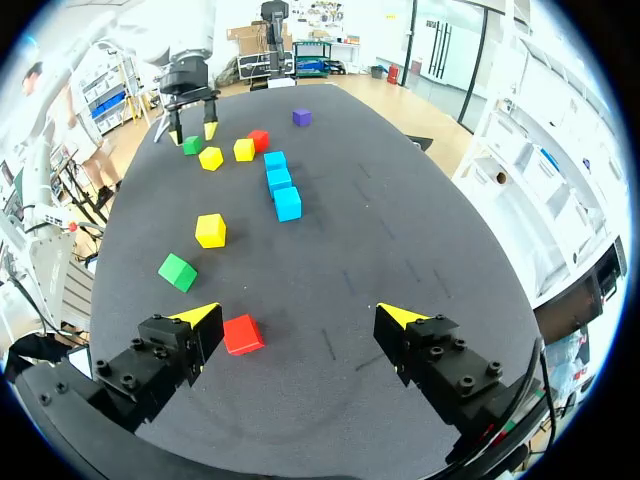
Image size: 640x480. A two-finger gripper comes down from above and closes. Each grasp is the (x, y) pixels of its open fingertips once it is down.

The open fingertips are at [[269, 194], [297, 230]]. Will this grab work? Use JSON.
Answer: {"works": false, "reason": "blocked"}

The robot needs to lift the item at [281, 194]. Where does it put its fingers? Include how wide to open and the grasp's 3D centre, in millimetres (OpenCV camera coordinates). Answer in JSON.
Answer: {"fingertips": [[269, 212], [307, 205]], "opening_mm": 51, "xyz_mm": [-24, -32, 279]}

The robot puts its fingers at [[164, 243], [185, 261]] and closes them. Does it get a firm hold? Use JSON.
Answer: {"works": false, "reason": "finger_hits_object"}

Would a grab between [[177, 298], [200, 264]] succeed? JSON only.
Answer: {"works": true}

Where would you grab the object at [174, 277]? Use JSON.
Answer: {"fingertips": [[165, 295], [195, 256]]}

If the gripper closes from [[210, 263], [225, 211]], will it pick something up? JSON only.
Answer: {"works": true}

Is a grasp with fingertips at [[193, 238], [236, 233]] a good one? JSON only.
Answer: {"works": true}

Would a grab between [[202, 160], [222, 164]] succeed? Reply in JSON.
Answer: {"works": true}

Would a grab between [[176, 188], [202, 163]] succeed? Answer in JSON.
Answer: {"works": false, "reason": "finger_hits_object"}

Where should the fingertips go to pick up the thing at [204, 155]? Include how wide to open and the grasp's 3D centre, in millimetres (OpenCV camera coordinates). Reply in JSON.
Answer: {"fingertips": [[195, 172], [228, 152]], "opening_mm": 73, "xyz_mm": [-171, -128, 344]}

